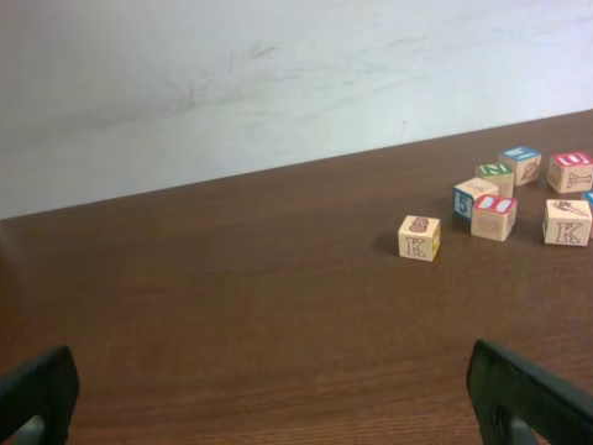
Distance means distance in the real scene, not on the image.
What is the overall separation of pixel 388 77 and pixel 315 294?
1.203 feet

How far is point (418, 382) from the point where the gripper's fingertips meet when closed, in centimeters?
20.8

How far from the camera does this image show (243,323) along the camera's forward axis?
34.5 centimetres

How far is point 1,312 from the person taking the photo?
42.6 cm

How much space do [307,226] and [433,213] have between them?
13.6cm

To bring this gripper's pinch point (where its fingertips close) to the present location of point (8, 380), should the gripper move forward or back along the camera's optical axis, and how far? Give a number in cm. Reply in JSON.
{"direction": "back", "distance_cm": 2.5}

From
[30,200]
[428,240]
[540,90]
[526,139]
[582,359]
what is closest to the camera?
[582,359]

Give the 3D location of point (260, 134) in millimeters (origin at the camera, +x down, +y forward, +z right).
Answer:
(-136, 617, -57)

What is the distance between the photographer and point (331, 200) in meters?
0.500

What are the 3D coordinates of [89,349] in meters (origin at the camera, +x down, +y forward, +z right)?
(0.114, 0.350, -0.187)

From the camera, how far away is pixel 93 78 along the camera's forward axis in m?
0.570

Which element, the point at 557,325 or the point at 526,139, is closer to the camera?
the point at 557,325

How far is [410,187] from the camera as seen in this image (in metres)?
0.494

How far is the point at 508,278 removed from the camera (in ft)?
1.096

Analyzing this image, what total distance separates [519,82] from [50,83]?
0.684 meters

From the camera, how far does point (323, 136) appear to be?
0.622 m

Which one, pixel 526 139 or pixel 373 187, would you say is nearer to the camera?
pixel 373 187

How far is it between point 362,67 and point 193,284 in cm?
38.3

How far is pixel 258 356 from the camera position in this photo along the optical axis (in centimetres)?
31.0

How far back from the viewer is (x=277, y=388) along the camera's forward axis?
284mm

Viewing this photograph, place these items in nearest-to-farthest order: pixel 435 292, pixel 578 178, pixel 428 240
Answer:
pixel 435 292, pixel 428 240, pixel 578 178

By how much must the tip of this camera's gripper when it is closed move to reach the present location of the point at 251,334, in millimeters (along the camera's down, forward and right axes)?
(59, 237, -32)

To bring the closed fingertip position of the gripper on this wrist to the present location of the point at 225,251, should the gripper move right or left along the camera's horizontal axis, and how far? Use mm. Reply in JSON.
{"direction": "left", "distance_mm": 74}

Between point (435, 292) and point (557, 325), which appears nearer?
point (557, 325)

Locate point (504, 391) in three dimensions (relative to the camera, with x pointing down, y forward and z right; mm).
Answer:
(34, 82, 42)

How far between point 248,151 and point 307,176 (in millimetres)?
116

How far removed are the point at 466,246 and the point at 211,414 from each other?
264 mm
